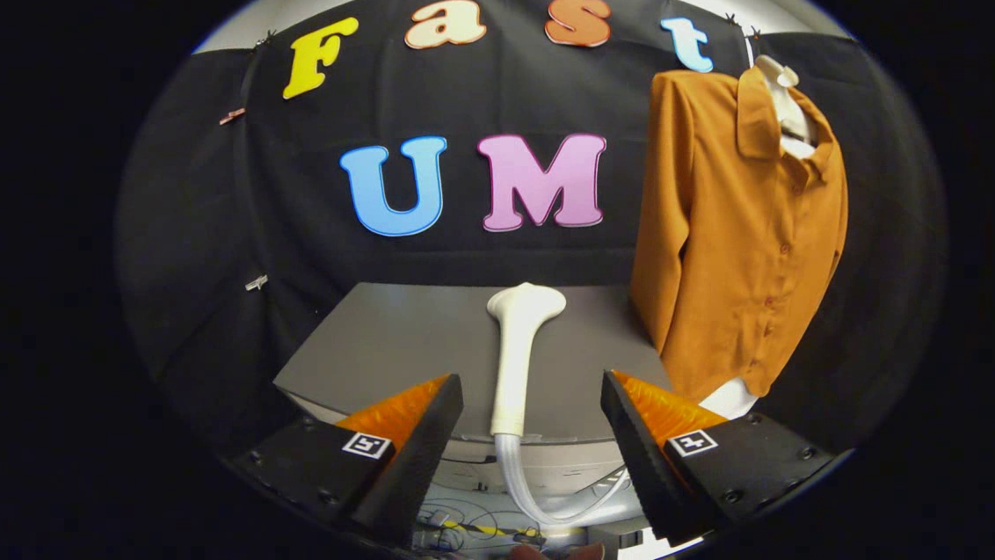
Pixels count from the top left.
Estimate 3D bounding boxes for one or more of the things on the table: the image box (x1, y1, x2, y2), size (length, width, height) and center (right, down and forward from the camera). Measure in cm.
white garment steamer head: [486, 282, 566, 437]; [25.0, 10.1, 3.4]; [1.5, 10.6, 35.0] cm

